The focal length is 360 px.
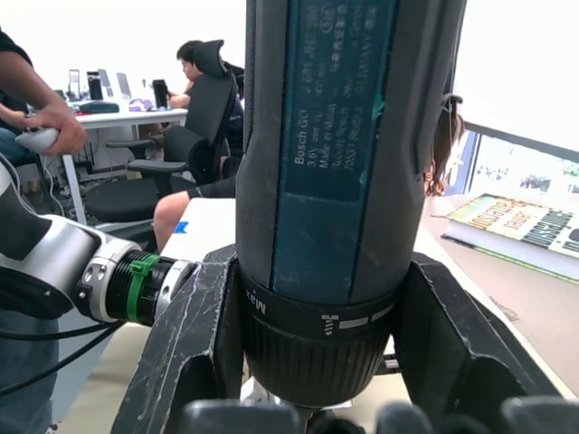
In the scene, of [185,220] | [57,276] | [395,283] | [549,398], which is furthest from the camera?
[185,220]

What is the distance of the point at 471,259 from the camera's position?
466mm

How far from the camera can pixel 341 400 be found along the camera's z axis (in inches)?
3.29

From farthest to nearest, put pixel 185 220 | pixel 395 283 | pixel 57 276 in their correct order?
1. pixel 185 220
2. pixel 57 276
3. pixel 395 283

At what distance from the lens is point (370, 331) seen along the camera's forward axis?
73mm

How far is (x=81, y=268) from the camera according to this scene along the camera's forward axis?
0.274 meters

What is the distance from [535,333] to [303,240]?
0.374 m

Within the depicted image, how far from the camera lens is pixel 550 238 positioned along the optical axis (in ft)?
1.461

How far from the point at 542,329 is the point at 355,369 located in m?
0.358

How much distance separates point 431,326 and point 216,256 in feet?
0.149

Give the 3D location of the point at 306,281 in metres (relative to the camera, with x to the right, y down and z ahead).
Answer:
(0.003, 0.012, 0.065)

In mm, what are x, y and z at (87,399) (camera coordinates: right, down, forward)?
(-161, 147, 277)

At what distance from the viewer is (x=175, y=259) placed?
292 millimetres

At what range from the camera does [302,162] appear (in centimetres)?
5.9

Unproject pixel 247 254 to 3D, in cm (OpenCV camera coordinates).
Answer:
(-0.9, 0.8, 7.1)

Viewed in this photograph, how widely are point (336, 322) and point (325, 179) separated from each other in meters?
0.028

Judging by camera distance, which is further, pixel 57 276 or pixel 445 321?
pixel 57 276

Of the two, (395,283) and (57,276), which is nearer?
(395,283)

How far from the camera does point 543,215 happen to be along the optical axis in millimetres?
509

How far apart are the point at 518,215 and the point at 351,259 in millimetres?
549

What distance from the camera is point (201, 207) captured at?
65.9 centimetres

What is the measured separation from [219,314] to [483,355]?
44 mm

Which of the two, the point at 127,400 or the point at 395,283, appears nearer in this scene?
the point at 127,400
